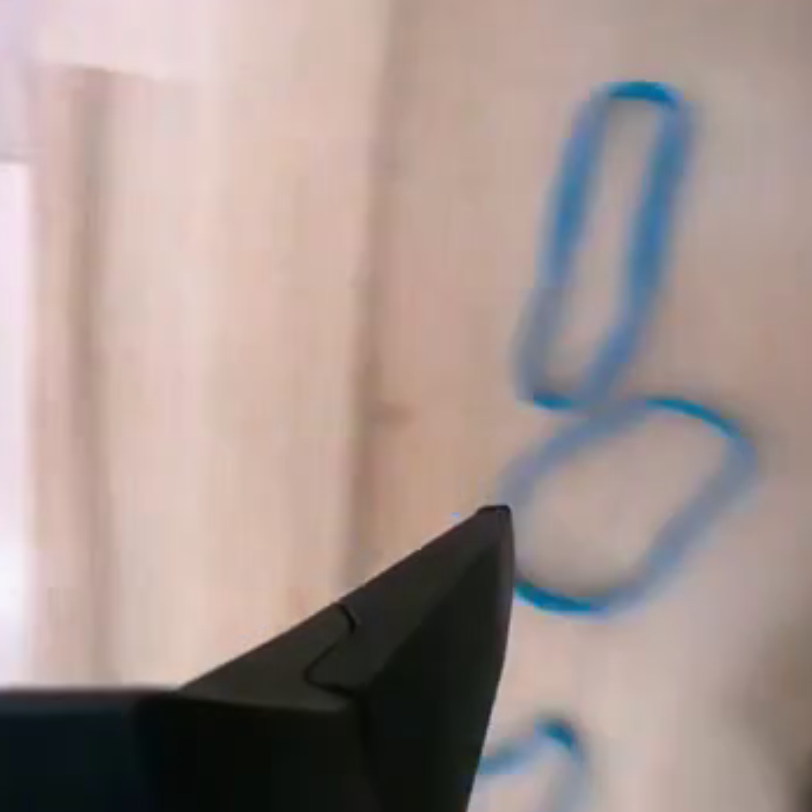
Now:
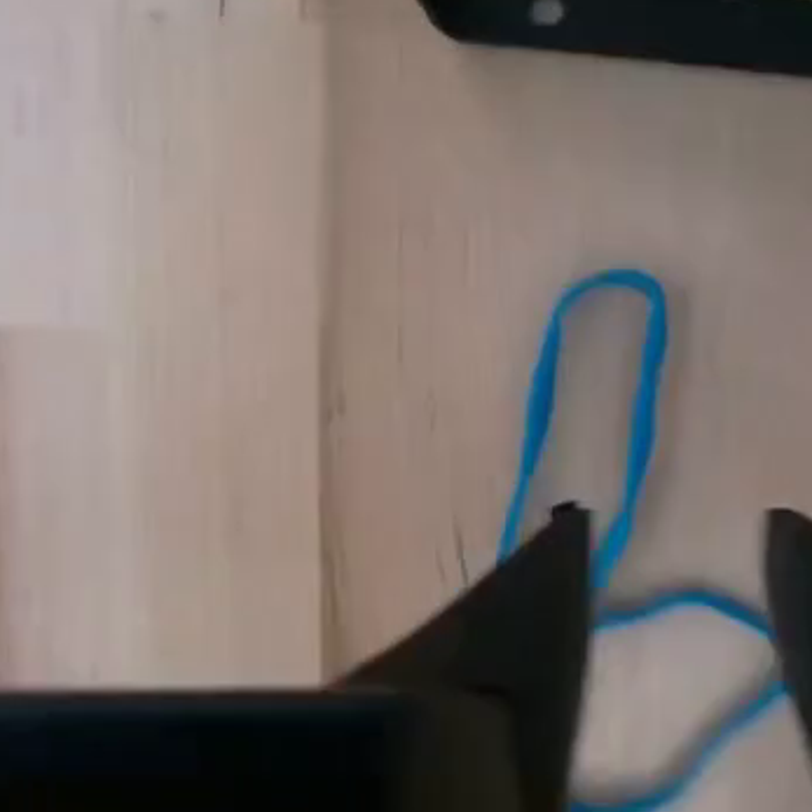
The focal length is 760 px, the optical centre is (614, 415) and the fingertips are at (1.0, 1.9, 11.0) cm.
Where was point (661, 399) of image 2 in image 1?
[669, 213]
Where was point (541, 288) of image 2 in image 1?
[574, 96]
